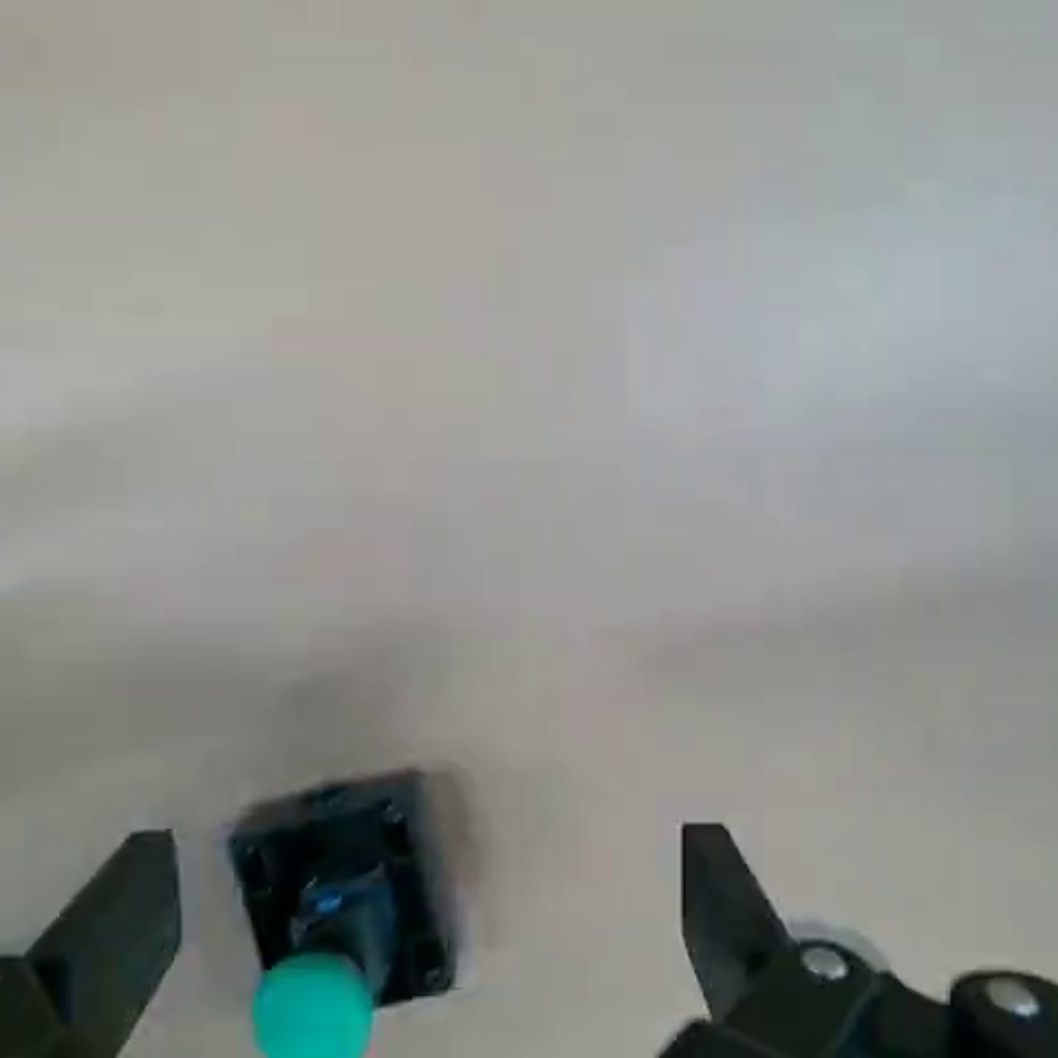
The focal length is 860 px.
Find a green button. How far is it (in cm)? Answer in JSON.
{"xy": [311, 1010], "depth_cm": 27.5}
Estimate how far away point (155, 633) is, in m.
0.35
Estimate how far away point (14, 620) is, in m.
0.35
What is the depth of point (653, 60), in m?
0.33
